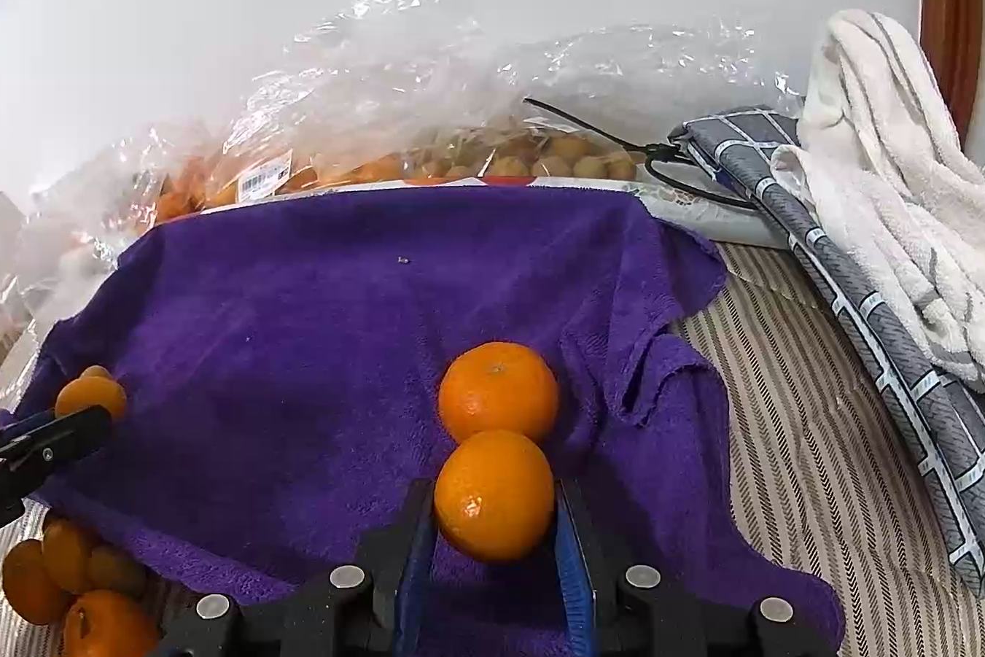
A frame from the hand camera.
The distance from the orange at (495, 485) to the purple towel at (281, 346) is 5.7 inches.
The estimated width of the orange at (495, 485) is 1.1 inches.
